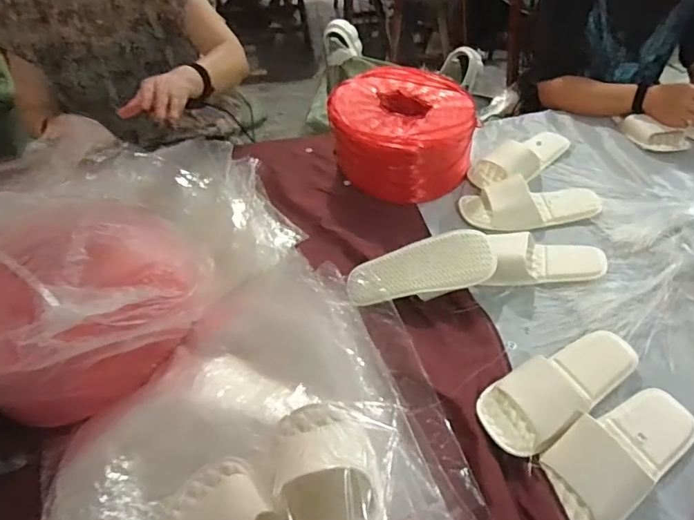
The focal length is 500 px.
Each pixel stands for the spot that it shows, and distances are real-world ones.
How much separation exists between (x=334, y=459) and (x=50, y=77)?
1.057 m

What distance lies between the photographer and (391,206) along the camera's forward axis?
3.112ft

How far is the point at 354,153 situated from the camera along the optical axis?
0.904 m

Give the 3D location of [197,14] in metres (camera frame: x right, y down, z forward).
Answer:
(-0.303, -0.511, 1.112)

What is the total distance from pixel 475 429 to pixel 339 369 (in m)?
0.176

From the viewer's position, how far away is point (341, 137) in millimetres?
911

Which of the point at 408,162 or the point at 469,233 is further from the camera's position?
the point at 408,162

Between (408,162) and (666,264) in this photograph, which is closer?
(666,264)

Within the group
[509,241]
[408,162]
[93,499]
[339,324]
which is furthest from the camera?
[408,162]

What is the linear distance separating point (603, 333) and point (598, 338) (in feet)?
0.035

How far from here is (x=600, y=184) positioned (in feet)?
2.878

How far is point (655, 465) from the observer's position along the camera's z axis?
0.510 meters

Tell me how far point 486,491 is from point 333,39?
1221mm

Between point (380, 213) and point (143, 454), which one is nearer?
point (143, 454)

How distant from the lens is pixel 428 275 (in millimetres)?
714

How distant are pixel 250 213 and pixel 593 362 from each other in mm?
573

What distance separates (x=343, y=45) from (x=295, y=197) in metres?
0.666

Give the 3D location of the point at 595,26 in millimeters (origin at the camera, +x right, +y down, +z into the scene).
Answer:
(558, -525, 1068)

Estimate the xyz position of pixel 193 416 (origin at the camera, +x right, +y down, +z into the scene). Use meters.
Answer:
(-0.165, 0.174, 0.587)

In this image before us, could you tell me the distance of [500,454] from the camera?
1.801 feet

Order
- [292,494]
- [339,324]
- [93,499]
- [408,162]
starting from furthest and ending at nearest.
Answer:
[408,162] > [339,324] > [93,499] > [292,494]

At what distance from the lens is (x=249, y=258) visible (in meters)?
0.802

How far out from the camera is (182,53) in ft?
3.831
